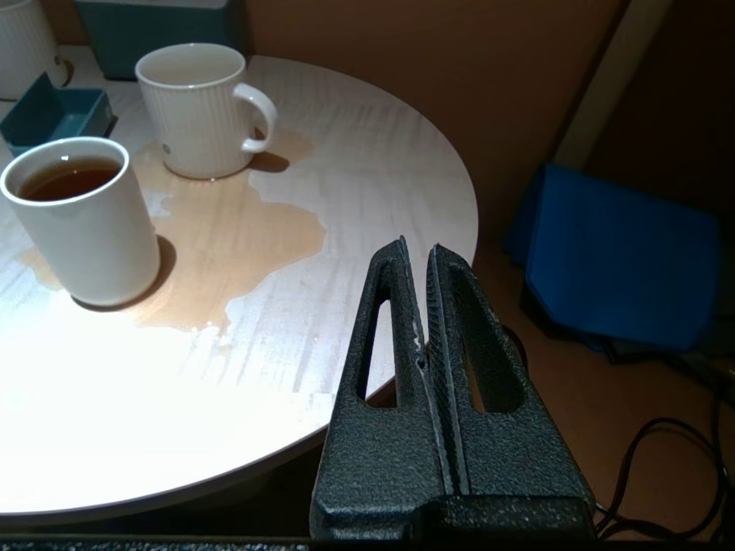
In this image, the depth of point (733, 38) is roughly 57.0 centimeters.
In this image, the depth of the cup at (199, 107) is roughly 42.0 centimeters.
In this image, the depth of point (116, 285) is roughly 34.7 centimeters.
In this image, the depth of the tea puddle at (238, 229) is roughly 42.7 centimeters.
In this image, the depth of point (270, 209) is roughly 44.5 centimeters.
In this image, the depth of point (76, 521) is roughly 27.2 centimeters.
